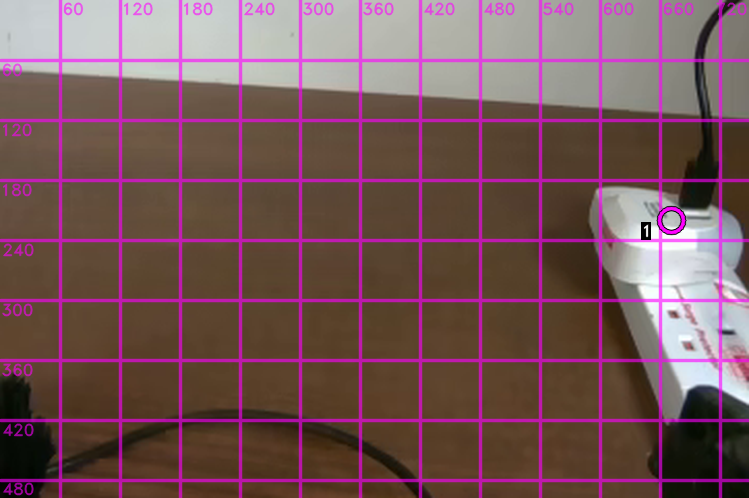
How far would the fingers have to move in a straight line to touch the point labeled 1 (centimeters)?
30.6
